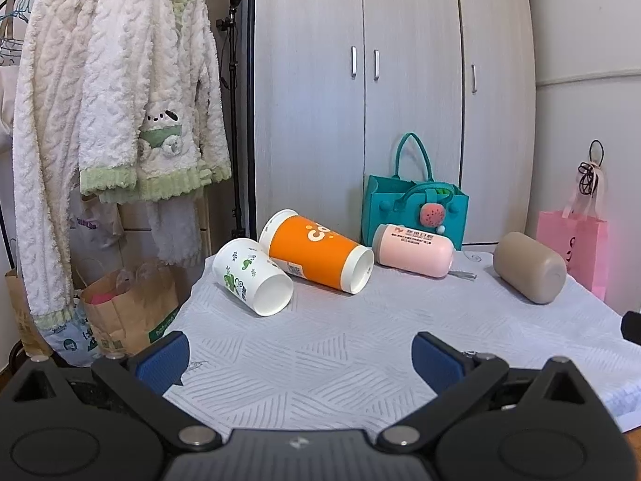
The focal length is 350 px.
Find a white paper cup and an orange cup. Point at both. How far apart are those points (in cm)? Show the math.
White paper cup: at (242, 267), depth ≈ 38.3 cm
Orange cup: at (306, 250), depth ≈ 43.8 cm
Offset across the image ≈ 7.6 cm
Depth offset = 43.8 − 38.3 = 5.5 cm
Total distance = √(offset across the image² + depth offset²) = √(7.6² + 5.5²) = 9.4 cm
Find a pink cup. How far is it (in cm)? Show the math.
Location: (405, 248)
Edge pixels: (408, 270), (417, 230)
Apparent size = √((417 − 408)² + (270 − 230)²) = 41 px
Physical size ≈ 5.9 cm
Distance = focal length × physical size / apparent size = 350 × 5.9 / 41 = 50.4 cm
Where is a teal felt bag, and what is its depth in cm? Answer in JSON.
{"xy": [392, 200], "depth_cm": 90.7}
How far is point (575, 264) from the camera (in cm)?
81.6
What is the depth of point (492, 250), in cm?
122.2
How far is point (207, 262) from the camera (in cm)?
51.6
